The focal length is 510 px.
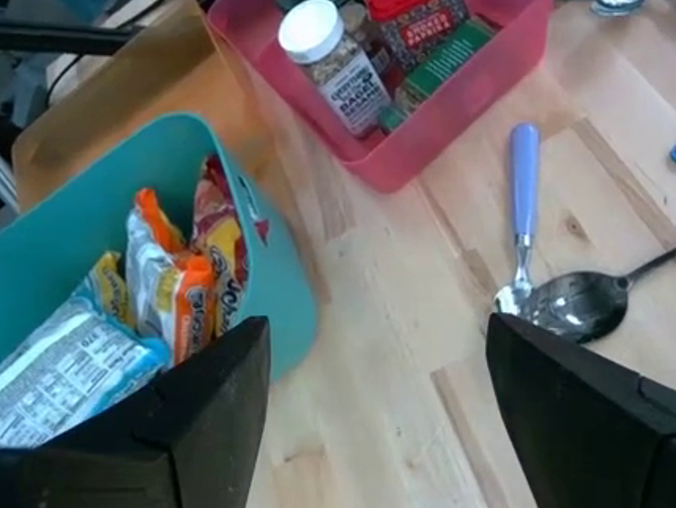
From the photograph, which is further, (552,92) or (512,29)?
(552,92)

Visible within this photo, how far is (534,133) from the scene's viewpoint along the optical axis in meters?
0.36

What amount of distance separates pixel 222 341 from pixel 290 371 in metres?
0.30

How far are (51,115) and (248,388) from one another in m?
0.54

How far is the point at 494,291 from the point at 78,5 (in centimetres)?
174.3

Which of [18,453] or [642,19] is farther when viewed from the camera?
[642,19]

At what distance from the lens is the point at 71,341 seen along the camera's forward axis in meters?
0.35

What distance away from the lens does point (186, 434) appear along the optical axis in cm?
6.4

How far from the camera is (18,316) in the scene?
432 millimetres

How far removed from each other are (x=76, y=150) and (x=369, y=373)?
0.42 m

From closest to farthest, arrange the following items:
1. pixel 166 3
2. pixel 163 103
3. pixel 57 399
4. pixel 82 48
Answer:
pixel 57 399
pixel 82 48
pixel 163 103
pixel 166 3

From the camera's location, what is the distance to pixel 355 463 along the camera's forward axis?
0.34 m

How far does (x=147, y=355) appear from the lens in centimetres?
35.1

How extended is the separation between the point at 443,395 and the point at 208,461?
280mm

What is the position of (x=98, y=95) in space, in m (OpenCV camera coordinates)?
(-0.248, -0.164, 0.529)

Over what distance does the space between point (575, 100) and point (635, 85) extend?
3.8cm

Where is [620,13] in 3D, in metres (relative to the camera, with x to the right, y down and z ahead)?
(0.201, -0.171, 0.361)

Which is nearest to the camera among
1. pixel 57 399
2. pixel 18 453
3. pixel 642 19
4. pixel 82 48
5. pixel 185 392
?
pixel 18 453

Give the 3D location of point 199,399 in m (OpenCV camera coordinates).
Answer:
(-0.019, 0.020, 0.071)

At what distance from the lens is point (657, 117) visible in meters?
0.33

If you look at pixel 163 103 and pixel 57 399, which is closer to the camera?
pixel 57 399

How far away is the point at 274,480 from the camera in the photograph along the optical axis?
0.36m

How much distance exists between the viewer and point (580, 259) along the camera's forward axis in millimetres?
323
